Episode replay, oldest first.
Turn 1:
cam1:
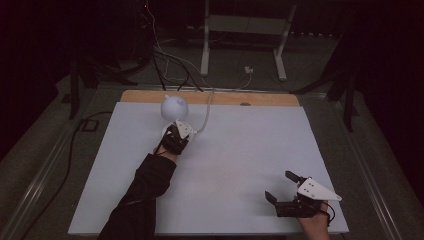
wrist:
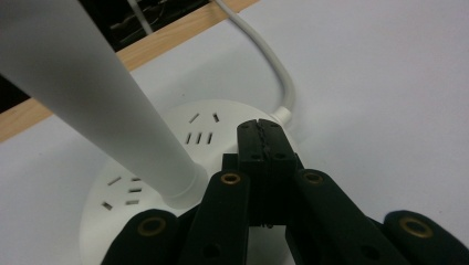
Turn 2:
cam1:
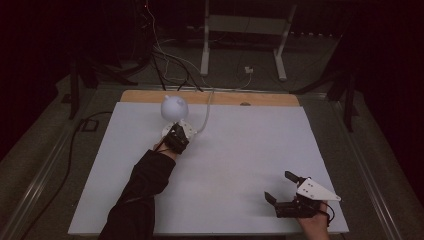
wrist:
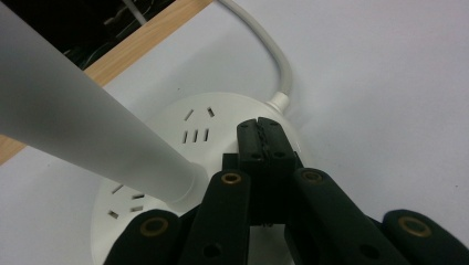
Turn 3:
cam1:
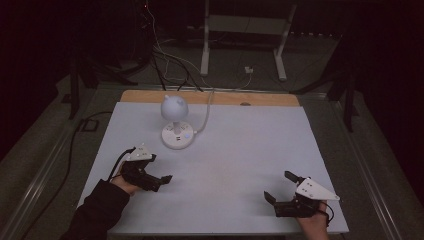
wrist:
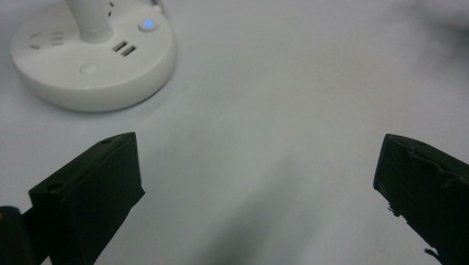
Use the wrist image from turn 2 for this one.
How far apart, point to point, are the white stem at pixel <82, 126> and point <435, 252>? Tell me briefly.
Close to 8.5 centimeters.
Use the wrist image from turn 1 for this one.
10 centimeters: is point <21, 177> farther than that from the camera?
Yes.
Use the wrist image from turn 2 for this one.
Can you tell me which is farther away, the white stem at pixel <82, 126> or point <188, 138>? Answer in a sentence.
Point <188, 138> lies farther out.
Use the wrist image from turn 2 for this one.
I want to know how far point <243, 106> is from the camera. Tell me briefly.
12.9 centimeters or so.
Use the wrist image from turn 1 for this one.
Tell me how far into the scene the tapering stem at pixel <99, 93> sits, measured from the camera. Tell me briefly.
6.2 centimeters or so.
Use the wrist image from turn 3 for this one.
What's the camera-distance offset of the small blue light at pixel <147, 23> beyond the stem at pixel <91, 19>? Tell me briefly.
3.4 centimeters farther.
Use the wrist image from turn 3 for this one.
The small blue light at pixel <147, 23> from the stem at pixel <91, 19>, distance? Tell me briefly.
Somewhere around 4.6 centimeters.
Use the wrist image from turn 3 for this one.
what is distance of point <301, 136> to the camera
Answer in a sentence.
The depth is 19.8 centimeters.
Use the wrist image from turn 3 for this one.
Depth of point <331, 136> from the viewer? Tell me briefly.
Estimated at 20.1 centimeters.
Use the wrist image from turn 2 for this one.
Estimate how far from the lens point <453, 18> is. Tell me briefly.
Maybe 14.4 centimeters.
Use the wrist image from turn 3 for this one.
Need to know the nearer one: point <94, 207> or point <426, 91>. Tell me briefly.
Point <94, 207>, I think.
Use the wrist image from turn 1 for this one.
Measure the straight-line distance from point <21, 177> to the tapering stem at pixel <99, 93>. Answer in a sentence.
I get 20.3 centimeters.
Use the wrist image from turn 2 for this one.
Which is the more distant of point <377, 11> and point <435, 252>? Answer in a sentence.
That's point <377, 11>.
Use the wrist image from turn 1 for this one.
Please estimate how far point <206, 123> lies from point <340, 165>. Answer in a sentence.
It's about 8.1 centimeters.
